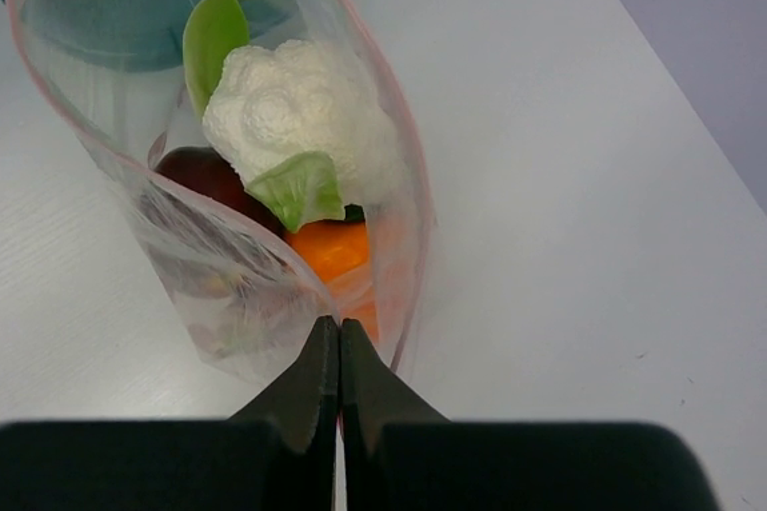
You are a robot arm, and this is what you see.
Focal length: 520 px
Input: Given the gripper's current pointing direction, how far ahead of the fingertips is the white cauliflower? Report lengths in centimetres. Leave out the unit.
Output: 11.1
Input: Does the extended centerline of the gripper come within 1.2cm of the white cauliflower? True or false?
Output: False
